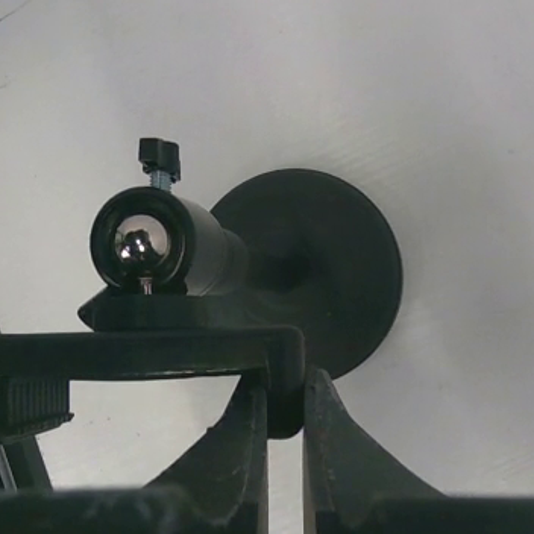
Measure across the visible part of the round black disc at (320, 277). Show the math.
Physical span ≈ 10.9 cm
Opposite edges: (285, 170), (351, 369)
Span in the image = √((351 − 285)² + (369 − 170)²) = 210 px
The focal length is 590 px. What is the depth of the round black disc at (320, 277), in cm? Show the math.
Depth = focal length × physical span ÷ span in the image = 590 × 10.9 ÷ 210 = 30.6 cm
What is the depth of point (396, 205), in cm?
30.3
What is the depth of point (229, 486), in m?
0.08
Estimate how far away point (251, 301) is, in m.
0.30
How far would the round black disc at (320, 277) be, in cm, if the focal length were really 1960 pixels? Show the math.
Depth = focal length × physical span ÷ span in the image = 1960 × 10.9 ÷ 210 = 101.7 cm
